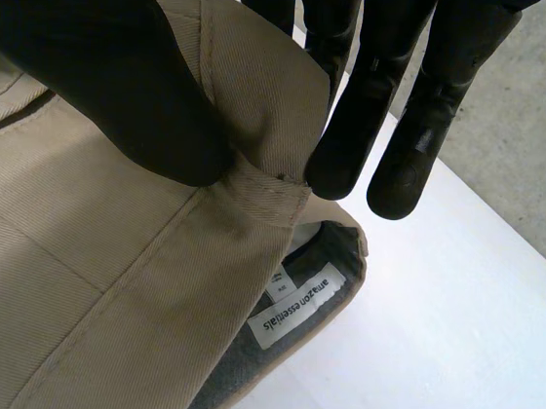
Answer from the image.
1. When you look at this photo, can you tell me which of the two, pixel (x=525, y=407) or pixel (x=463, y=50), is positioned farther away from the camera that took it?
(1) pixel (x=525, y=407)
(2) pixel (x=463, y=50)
1
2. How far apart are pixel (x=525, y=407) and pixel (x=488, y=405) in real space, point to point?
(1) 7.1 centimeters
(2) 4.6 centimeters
2
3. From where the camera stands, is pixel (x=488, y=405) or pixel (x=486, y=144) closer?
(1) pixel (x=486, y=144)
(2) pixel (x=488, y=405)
2
